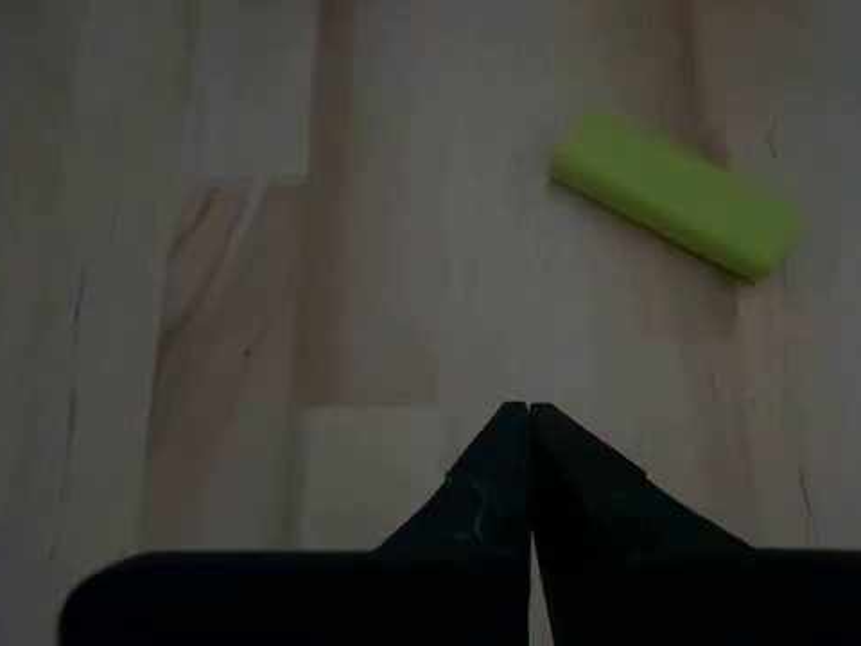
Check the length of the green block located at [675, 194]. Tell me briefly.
close to 0.075 metres
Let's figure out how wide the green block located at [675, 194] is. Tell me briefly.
Looks like 0.026 metres.
